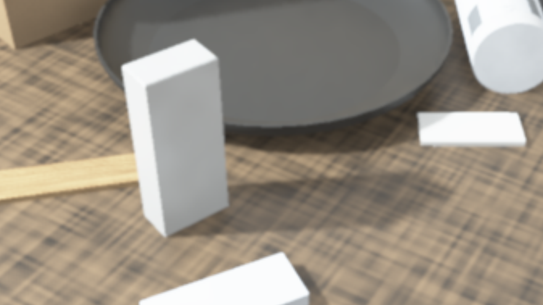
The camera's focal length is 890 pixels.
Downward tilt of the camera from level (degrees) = 39°
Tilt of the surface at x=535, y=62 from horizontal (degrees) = 90°
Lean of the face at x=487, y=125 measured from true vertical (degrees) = 90°
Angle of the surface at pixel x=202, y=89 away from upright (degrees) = 0°
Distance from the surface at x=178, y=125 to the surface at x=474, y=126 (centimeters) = 20.1 centimetres
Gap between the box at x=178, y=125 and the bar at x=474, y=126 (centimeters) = 12.7 centimetres
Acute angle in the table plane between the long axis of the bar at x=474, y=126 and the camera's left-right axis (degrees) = 2°
